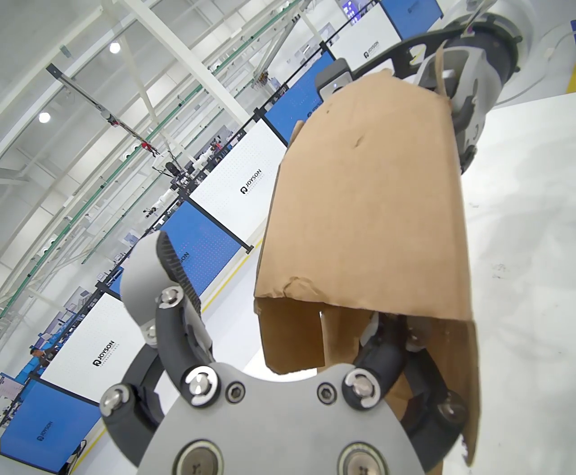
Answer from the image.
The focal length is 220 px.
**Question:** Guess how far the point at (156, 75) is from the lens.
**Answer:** The depth is 380.1 cm.

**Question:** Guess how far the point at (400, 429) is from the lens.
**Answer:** The depth is 5.1 cm.

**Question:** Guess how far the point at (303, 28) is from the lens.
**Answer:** The depth is 435.5 cm.

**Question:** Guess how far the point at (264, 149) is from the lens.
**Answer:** The depth is 282.8 cm.

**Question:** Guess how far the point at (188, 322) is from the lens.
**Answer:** The depth is 8.3 cm.

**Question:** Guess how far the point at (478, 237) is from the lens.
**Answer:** The depth is 32.0 cm.

